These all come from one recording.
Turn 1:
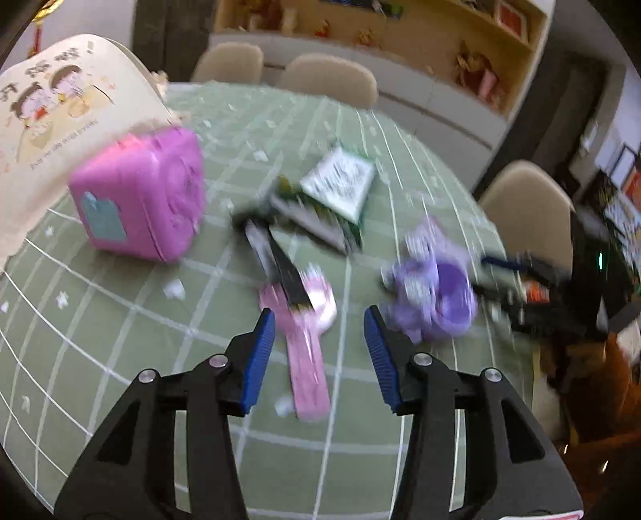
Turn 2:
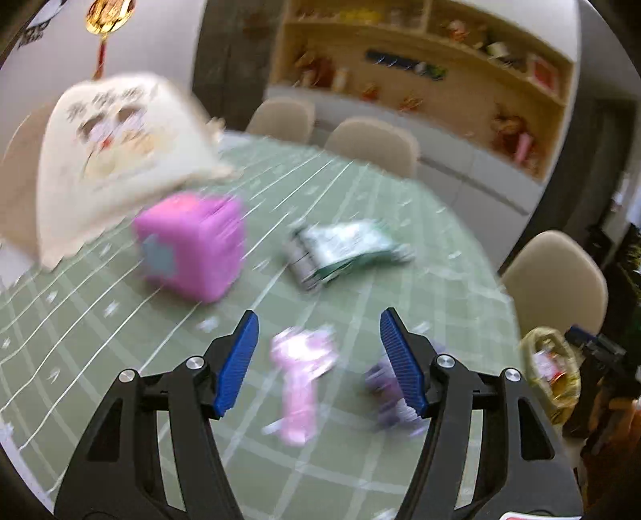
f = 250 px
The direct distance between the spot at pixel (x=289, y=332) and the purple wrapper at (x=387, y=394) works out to 3.9 in.
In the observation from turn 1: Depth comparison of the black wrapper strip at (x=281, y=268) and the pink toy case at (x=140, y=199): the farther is the black wrapper strip.
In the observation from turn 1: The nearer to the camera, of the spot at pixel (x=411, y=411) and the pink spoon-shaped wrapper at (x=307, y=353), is the spot at pixel (x=411, y=411).
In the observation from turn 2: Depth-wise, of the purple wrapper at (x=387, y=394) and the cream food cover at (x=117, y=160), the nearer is the purple wrapper.
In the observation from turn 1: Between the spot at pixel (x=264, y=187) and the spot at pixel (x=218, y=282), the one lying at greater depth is the spot at pixel (x=264, y=187).
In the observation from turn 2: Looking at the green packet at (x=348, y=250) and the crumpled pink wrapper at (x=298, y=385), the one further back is the green packet.
